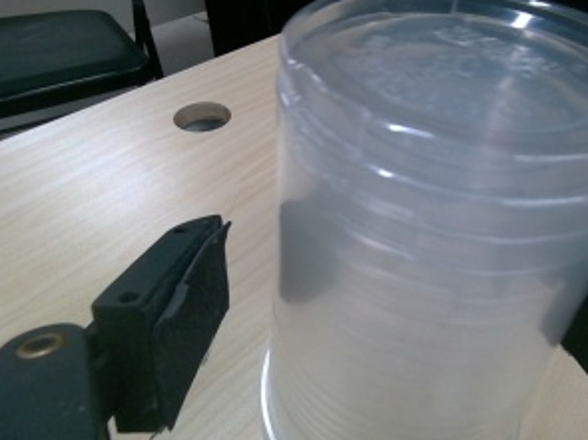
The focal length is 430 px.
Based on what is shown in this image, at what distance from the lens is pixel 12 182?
0.330 meters

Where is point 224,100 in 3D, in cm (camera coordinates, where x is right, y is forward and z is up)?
(-6.4, 41.1, 11.2)

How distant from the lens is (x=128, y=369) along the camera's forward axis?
0.231 feet

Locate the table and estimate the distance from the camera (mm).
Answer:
(44,204), 314 mm

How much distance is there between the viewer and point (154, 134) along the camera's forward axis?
1.222ft

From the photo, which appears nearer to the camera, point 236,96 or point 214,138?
point 214,138

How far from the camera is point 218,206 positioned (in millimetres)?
309

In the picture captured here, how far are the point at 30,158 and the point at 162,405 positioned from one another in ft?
1.110

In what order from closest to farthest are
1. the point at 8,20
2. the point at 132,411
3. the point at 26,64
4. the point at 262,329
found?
the point at 132,411 < the point at 262,329 < the point at 26,64 < the point at 8,20

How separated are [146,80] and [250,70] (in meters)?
0.662

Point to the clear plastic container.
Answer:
(455, 221)

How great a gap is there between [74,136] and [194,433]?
27.0 centimetres

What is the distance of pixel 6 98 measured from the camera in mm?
897

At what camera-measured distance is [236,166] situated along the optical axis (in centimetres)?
34.2

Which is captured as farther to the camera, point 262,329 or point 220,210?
point 220,210

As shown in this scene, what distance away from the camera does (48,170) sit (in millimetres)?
339

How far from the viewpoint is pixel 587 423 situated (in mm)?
197

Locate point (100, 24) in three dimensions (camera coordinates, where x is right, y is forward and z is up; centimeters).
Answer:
(-47.3, 110.8, 48.2)

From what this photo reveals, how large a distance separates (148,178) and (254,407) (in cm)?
19.2
